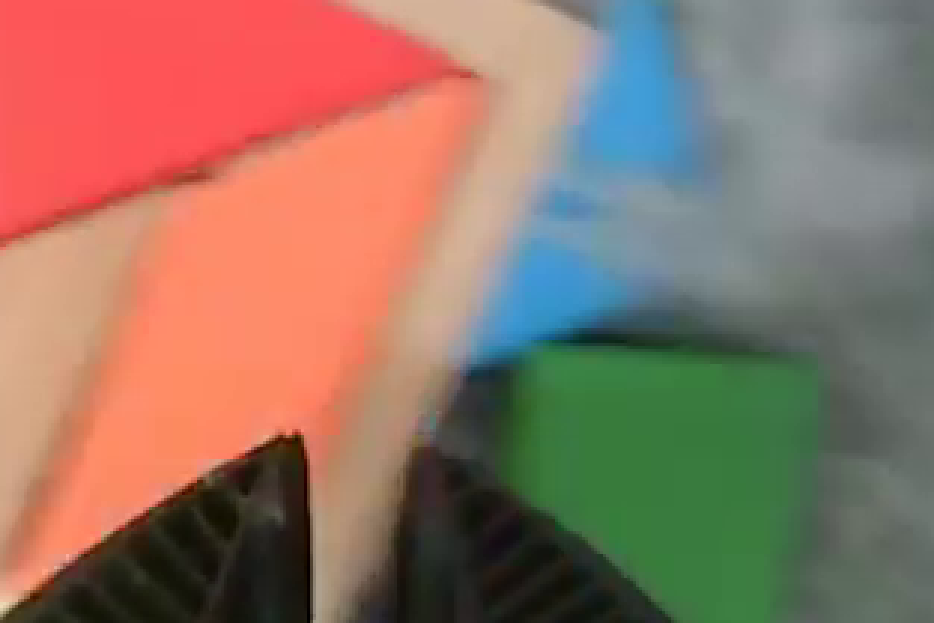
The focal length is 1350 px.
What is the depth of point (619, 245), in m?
0.16
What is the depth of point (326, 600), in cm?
15.5
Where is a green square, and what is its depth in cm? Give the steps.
Pixel: (669, 454)
Edge pixels: (507, 466), (802, 509)
Span in the image = √((802 − 507)² + (509 − 466)²) = 298 px
True span ≈ 3.6 cm
Depth = focal length × true span / span in the image = 1350 × 3.6 / 298 = 16.3 cm
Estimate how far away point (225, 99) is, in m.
0.15
